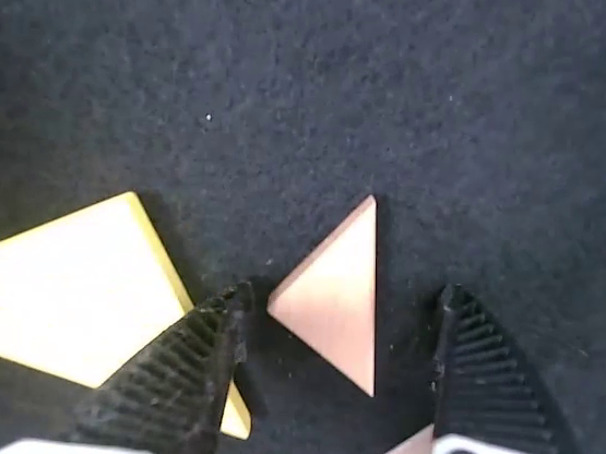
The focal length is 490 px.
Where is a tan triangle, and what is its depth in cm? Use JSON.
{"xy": [322, 302], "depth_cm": 12.5}
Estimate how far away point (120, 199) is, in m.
0.115
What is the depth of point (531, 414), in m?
0.086
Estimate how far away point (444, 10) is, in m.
0.103
